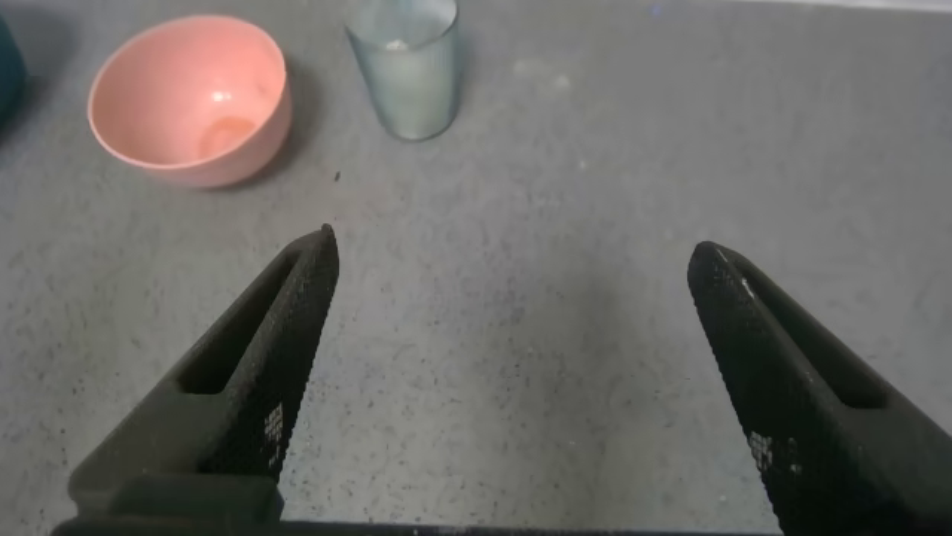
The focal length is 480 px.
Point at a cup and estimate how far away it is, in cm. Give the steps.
Position in the image: (402, 67)
Endpoints: (360, 70), (455, 70)
Size in pixels = 455 - 360 = 95 px
Real size: about 7.2 cm
Depth = focal length * real size / size in pixels = 480 * 7.2 / 95 = 36.4 cm
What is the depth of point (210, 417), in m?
0.071
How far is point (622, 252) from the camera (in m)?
0.386
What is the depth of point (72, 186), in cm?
41.5
